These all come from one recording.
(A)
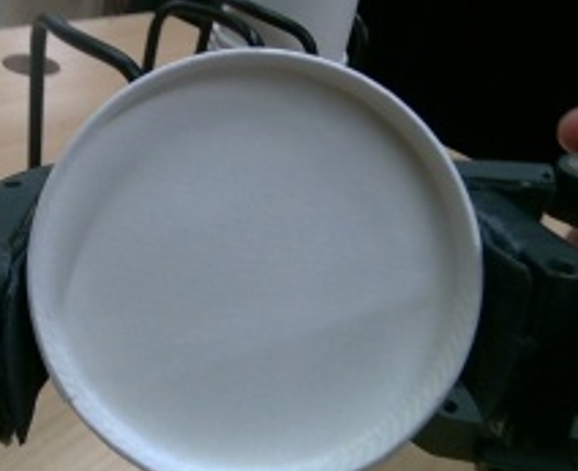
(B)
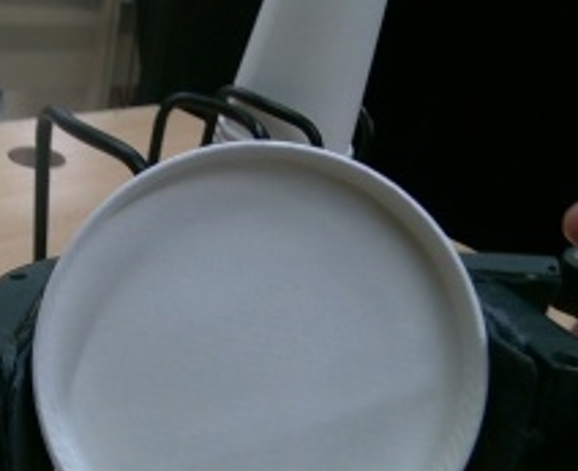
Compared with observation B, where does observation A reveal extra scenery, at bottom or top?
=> Bottom
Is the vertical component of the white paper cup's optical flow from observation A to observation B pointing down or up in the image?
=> Down
